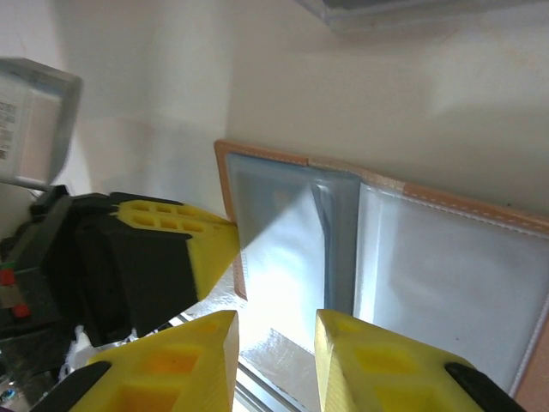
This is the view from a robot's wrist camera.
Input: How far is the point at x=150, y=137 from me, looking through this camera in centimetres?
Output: ~22.8 cm.
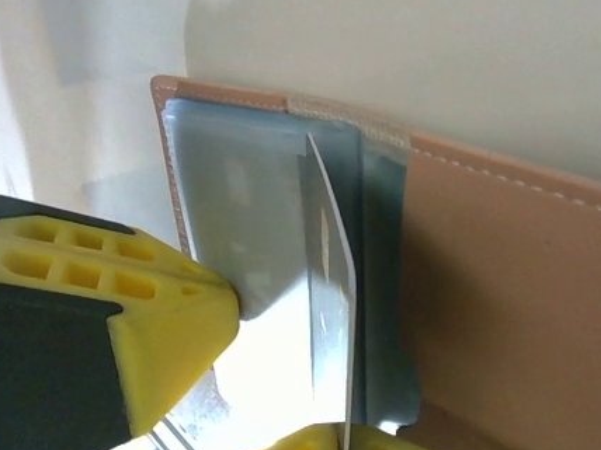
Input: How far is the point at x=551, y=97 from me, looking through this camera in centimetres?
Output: ~7.9 cm.
